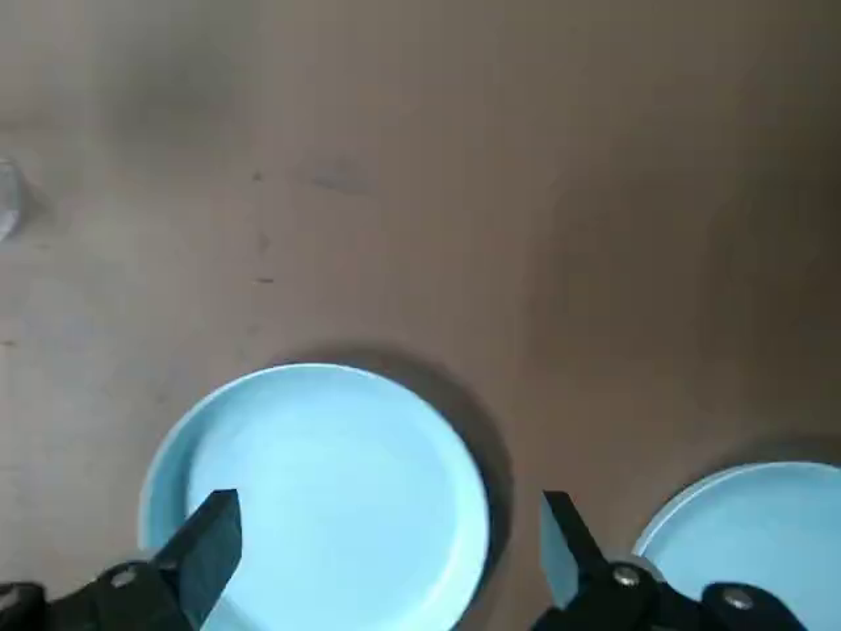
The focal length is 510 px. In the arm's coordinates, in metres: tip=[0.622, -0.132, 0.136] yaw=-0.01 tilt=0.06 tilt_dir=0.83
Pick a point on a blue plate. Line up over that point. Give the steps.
Blue plate: at (363, 500)
Spot straight below the gripper: (399, 402)
Offset right in the image ~ -0.020 m
Offset up in the image ~ -0.059 m
Image right, in the arm's axes = (cos(yaw), sin(yaw)) = (cos(-0.01), sin(-0.01)) = (1.000, -0.010)
Image up, in the arm's axes = (-sin(yaw), cos(yaw)) = (0.010, 1.000)
Move = offset right * image right + offset up * image up = -0.020 * (1.000, -0.010) + (-0.059) * (0.010, 1.000) = (-0.021, -0.059) m
Goal = tip + move = (0.622, -0.132) + (-0.021, -0.059) = (0.601, -0.191) m
Length of the move = sqrt((-0.021)**2 + (-0.059)**2) = 0.063 m
Already lined up (within 0.02 m)? 0.063 >= 0.02, so no
